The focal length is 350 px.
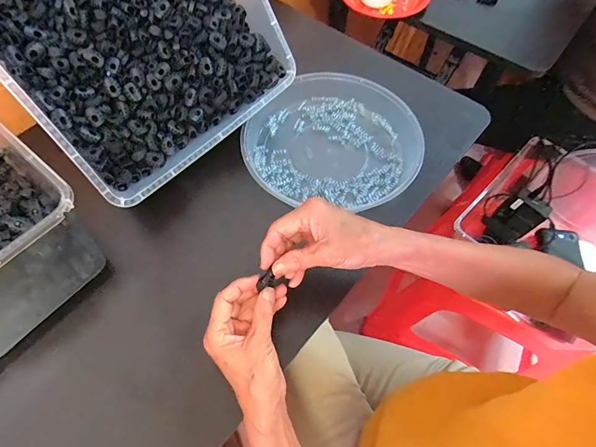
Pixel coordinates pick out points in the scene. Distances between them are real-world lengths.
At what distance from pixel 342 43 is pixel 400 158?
256 mm

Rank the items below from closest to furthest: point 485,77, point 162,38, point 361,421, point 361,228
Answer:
point 361,228 → point 162,38 → point 361,421 → point 485,77

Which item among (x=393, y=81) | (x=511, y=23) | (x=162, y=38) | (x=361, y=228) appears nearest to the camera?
(x=361, y=228)

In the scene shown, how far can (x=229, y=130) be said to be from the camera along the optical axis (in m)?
0.43

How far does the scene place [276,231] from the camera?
0.33 m

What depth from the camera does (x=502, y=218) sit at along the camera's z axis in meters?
0.75

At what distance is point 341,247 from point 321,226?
2.6 centimetres

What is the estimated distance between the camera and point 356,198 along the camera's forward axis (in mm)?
460

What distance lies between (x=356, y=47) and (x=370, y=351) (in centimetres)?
50.3

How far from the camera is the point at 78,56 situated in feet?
1.28

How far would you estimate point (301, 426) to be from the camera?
0.46m

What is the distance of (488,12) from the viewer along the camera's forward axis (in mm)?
727

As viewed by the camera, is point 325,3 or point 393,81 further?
point 325,3

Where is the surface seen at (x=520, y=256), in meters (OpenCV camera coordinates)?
(0.218, 0.033, 0.356)

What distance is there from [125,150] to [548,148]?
0.77 meters

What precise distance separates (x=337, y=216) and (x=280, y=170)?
18.0cm

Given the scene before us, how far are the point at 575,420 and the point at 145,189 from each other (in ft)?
1.36

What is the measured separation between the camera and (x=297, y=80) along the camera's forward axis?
52.1 centimetres

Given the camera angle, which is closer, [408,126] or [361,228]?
[361,228]

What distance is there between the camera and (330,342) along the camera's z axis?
20.78 inches

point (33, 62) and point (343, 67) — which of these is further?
point (343, 67)

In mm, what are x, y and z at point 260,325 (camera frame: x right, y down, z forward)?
(-35, 95, 325)

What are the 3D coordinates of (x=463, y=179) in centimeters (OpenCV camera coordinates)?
(66.9, -17.9, 145.9)
